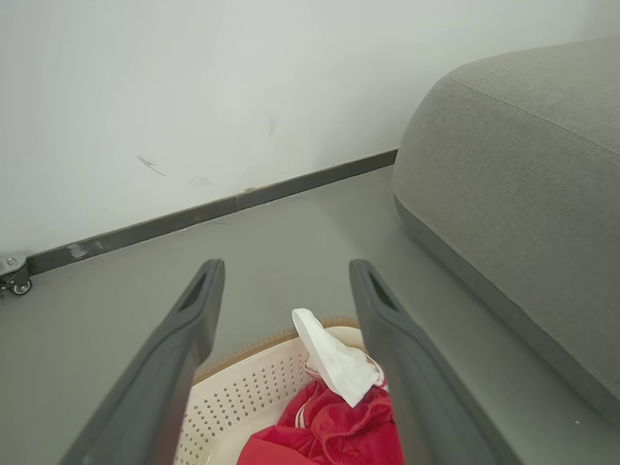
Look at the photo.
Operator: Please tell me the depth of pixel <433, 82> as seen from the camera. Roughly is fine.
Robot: About 33 in.
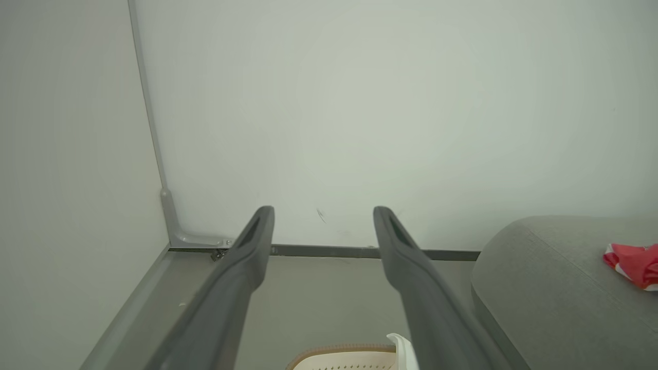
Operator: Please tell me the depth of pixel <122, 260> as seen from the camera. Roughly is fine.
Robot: About 23 in.
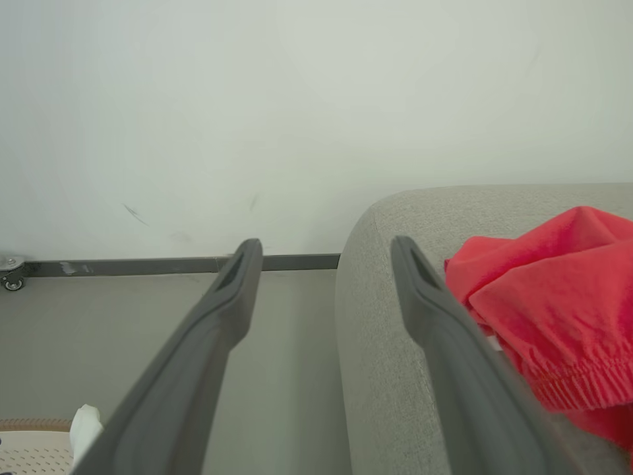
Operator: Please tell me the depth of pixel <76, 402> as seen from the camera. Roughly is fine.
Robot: About 22 in.
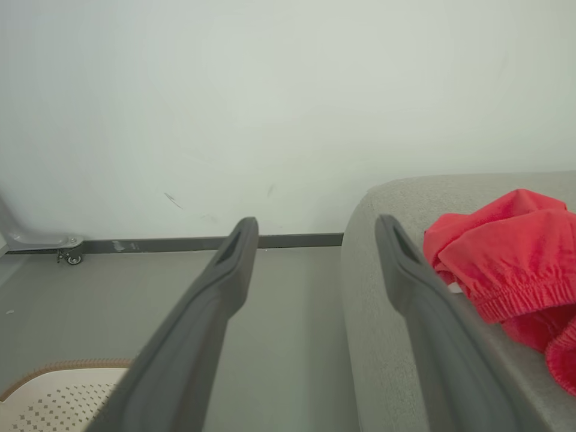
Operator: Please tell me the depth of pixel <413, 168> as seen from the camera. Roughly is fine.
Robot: About 30 in.
